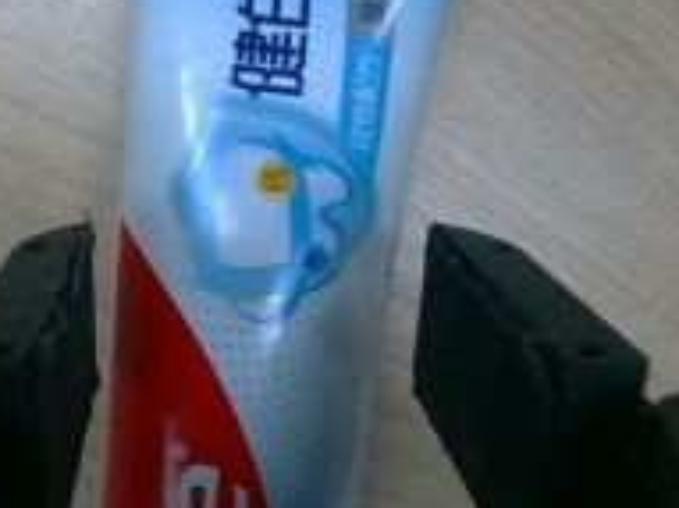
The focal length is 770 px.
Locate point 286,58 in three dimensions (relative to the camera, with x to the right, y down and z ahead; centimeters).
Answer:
(-0.8, -2.8, 11.1)

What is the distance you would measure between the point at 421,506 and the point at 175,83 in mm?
84

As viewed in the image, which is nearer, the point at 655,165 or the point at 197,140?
the point at 197,140

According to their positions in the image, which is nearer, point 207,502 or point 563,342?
point 563,342

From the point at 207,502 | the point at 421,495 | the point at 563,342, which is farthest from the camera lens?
the point at 421,495

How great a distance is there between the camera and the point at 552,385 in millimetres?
77

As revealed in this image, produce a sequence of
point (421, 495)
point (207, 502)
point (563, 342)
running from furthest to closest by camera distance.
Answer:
point (421, 495) → point (207, 502) → point (563, 342)

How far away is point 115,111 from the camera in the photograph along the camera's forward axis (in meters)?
0.12

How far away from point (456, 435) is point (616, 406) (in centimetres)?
2.4

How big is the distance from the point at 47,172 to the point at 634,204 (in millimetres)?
100

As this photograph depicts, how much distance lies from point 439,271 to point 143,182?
0.04 metres

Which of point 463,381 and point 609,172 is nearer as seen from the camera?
point 463,381

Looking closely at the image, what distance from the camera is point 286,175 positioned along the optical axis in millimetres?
108

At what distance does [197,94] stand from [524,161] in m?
0.06

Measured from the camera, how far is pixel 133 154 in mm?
110

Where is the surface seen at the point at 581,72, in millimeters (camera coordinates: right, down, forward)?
(40, -31, 140)

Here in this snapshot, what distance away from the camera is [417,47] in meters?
0.12

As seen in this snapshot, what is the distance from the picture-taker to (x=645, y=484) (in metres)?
0.07

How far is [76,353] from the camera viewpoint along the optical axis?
8.6cm

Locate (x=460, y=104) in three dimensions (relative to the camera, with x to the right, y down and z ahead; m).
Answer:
(0.020, -0.025, 0.136)

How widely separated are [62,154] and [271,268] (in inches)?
1.76

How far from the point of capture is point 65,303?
82mm

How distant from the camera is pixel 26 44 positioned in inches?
4.74
